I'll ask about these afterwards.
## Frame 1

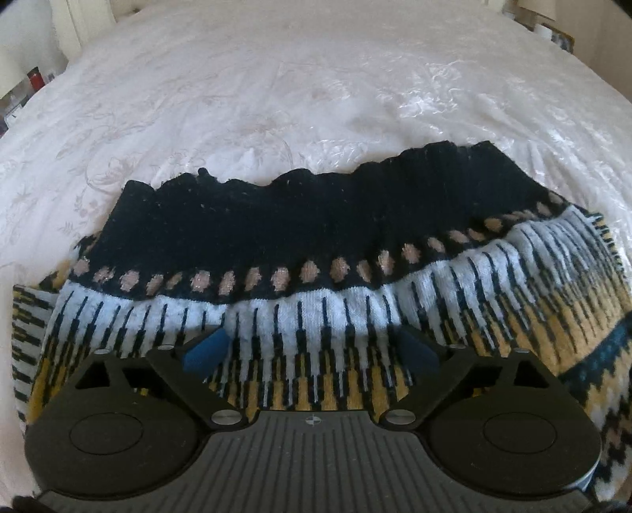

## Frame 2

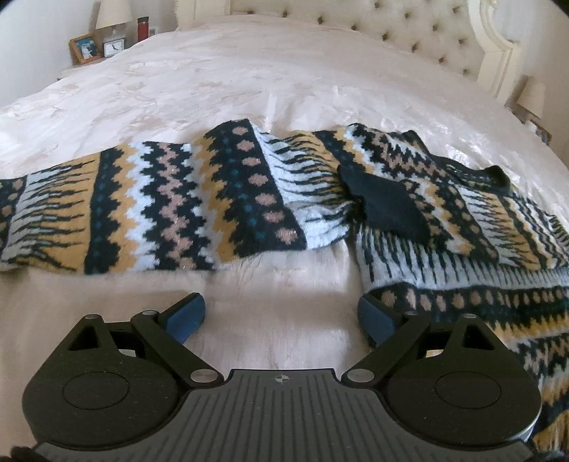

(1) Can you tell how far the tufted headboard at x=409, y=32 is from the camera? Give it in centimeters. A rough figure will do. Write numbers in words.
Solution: seventy-eight centimetres
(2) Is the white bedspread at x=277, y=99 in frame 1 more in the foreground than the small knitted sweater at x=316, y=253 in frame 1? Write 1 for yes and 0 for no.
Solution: 0
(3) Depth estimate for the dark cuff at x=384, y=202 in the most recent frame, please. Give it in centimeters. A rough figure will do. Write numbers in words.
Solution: nineteen centimetres
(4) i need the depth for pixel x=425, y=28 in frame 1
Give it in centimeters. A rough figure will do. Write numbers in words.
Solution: thirty-four centimetres
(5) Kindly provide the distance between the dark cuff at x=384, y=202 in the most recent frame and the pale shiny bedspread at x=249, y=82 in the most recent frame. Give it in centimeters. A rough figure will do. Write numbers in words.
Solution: thirty-one centimetres
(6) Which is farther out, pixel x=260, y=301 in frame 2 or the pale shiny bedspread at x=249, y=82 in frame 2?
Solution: the pale shiny bedspread at x=249, y=82 in frame 2
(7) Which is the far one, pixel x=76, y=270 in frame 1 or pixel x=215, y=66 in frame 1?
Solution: pixel x=215, y=66 in frame 1
